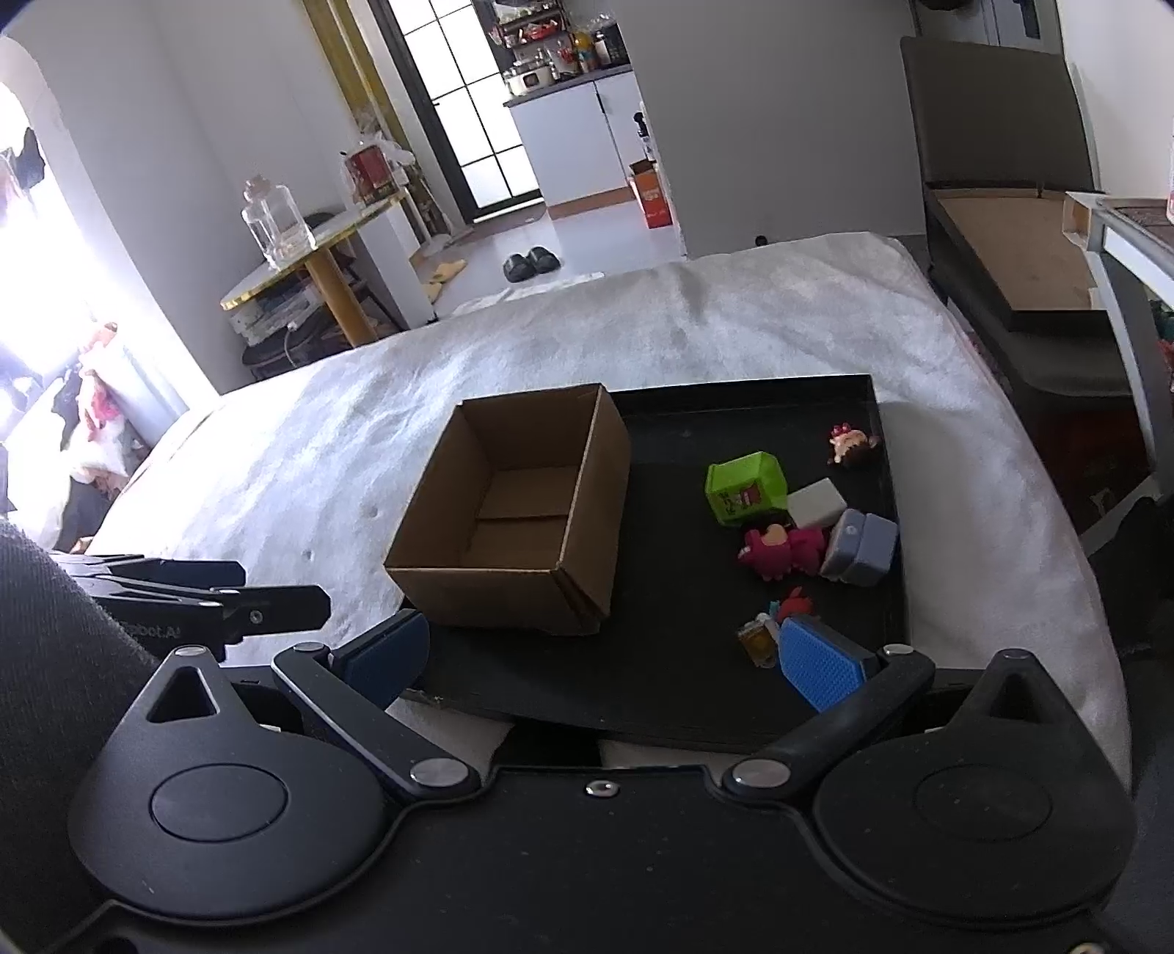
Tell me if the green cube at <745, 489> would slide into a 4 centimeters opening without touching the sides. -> no
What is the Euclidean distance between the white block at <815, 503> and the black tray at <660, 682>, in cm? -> Approximately 17.4 centimeters.
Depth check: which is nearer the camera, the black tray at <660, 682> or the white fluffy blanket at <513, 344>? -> Going with the black tray.
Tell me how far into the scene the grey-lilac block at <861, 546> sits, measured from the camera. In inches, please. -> I'd say 13.0 inches.
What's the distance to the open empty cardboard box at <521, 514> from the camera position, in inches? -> That's 19.2 inches.
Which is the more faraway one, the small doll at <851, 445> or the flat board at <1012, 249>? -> The flat board is further away.
